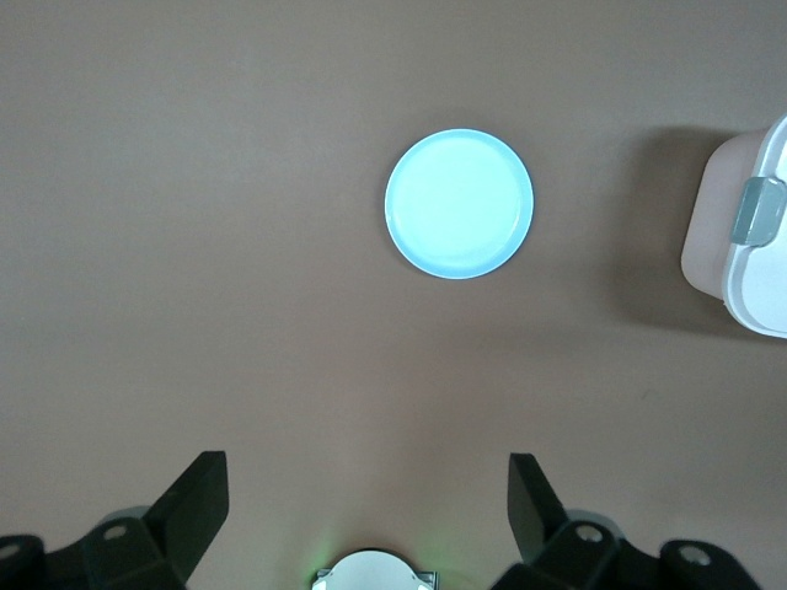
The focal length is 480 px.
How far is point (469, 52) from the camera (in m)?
0.576
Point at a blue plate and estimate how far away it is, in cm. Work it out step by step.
Position in the image: (460, 187)
Edges: (459, 129), (459, 278)
Size in pixels = 278 - 129 = 149 px
True size ≈ 18.5 cm
Distance = focal length * true size / size in pixels = 480 * 18.5 / 149 = 59.6 cm
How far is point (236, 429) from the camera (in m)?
0.697
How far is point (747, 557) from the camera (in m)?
0.716
